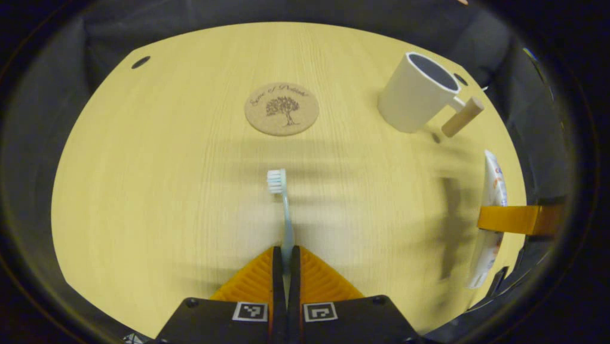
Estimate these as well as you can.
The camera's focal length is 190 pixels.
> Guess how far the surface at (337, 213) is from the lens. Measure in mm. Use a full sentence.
The camera sees the surface at (337, 213) at a depth of 192 millimeters.
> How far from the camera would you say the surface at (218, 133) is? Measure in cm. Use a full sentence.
The surface at (218, 133) sits 21.1 centimeters from the camera.
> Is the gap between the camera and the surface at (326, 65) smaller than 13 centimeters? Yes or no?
no
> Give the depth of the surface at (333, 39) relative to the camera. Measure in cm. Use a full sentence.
The surface at (333, 39) appears at a camera distance of 34.3 centimeters.
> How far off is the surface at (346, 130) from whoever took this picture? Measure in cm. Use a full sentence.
The surface at (346, 130) lies at roughly 23.2 centimeters from the camera.
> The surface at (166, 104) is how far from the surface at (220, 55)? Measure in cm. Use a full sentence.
Going straight from the surface at (220, 55) to the surface at (166, 104) covers 15.8 centimeters.
